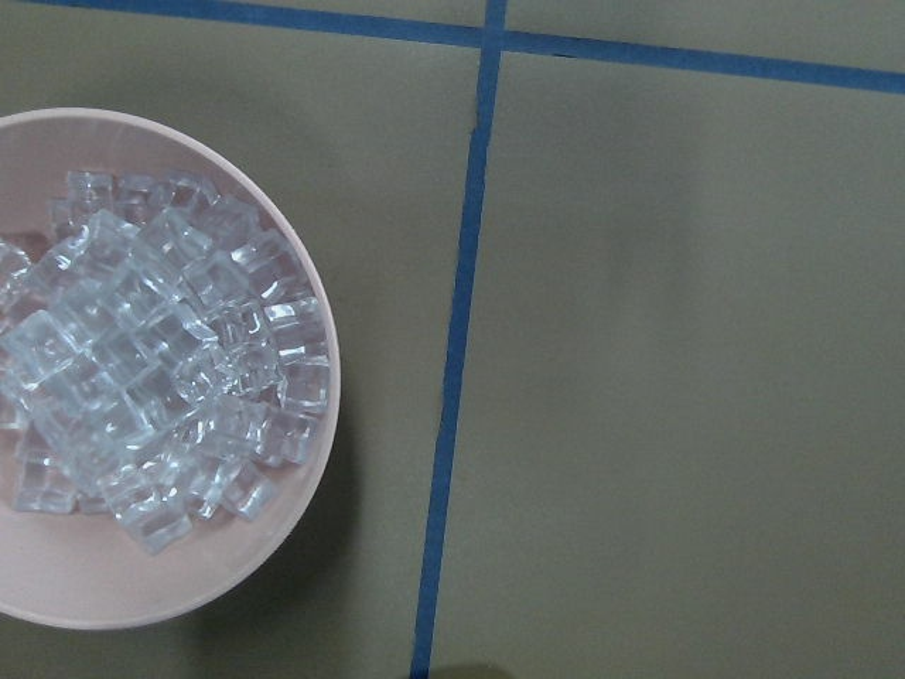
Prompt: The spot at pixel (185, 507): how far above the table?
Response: The spot at pixel (185, 507) is 4.9 centimeters above the table.

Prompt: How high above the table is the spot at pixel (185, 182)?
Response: Measured up from the table, the spot at pixel (185, 182) is at 5.4 centimeters.

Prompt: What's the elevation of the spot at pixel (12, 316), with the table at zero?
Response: Relative to the table, the height of the spot at pixel (12, 316) is 4.7 centimeters.

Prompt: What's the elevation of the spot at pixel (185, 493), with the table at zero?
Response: Relative to the table, the height of the spot at pixel (185, 493) is 5.2 centimeters.

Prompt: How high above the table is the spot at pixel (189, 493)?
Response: The spot at pixel (189, 493) is 5.2 centimeters above the table.

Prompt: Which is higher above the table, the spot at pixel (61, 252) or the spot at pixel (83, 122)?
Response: The one that's higher is the spot at pixel (83, 122).

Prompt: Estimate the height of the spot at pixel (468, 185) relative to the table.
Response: Relative to the table, the height of the spot at pixel (468, 185) is 0.0 centimeters.

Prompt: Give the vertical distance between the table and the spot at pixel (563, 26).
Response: Relative to the table, the height of the spot at pixel (563, 26) is 0.0 centimeters.

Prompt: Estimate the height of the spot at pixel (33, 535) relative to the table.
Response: The spot at pixel (33, 535) is 5.5 centimeters above the table.

